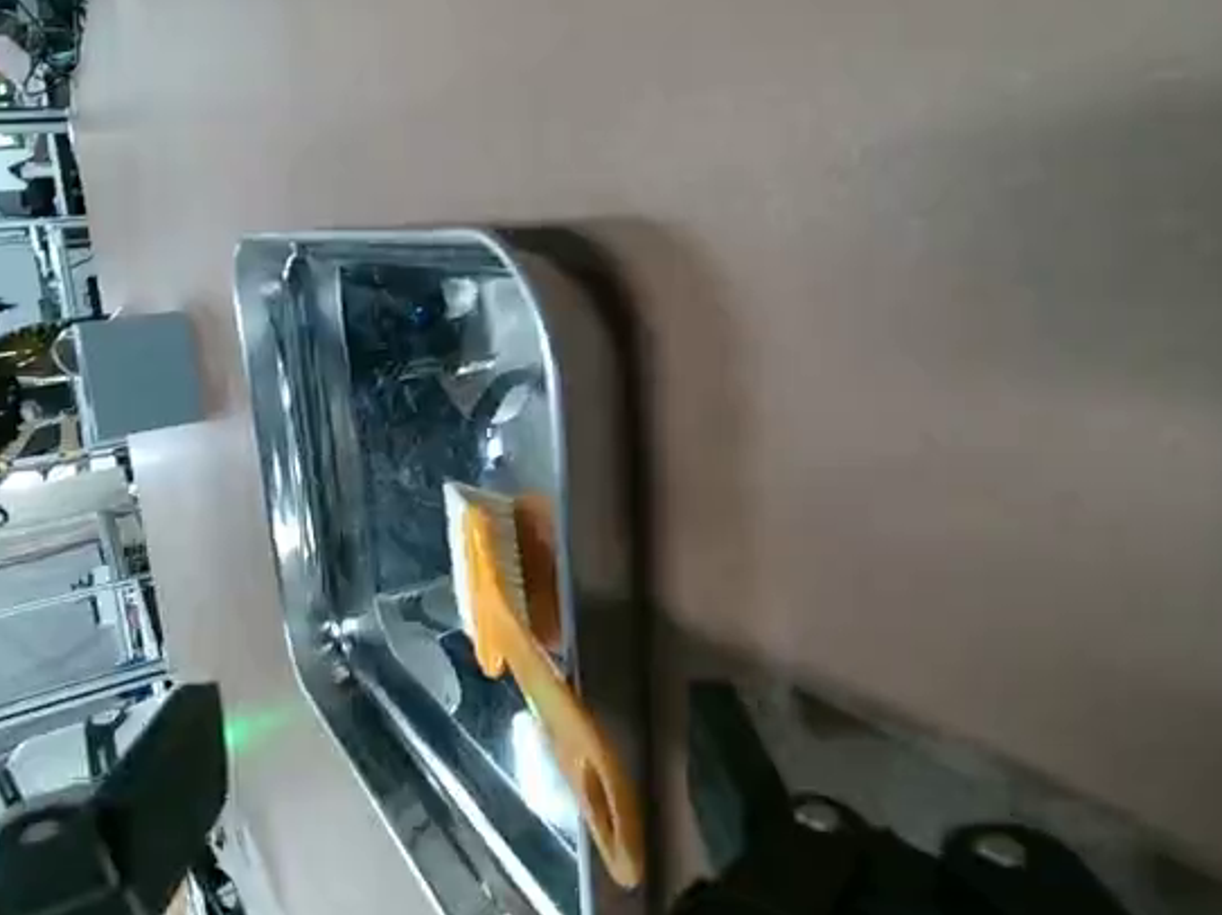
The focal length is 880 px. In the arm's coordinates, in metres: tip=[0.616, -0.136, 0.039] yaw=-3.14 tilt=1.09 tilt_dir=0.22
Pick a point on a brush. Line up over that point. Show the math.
Brush: at (497, 584)
Spot straight below the gripper: (594, 647)
Gap right in the image: about -0.045 m
Gap up in the image: about -0.011 m (measured in the arm's xy plane; from this camera angle, the point appears above the landing spot)
Image right, in the arm's axes = (cos(yaw), sin(yaw)) = (cos(-3.14), sin(-3.14)) = (-1.000, -0.002)
Image up, in the arm's axes = (-sin(yaw), cos(yaw)) = (0.002, -1.000)
Move = gap right * image right + gap up * image up = -0.045 * (-1.000, -0.002) + (-0.011) * (0.002, -1.000) = (0.045, 0.011) m
New position = tip + move = (0.616, -0.136) + (0.045, 0.011) = (0.661, -0.125) m
Length of the move = sqrt(0.045^2 + 0.011^2) = 0.046 m
Lined up before the move (within 0.02 m)? 0.046 >= 0.02, so no
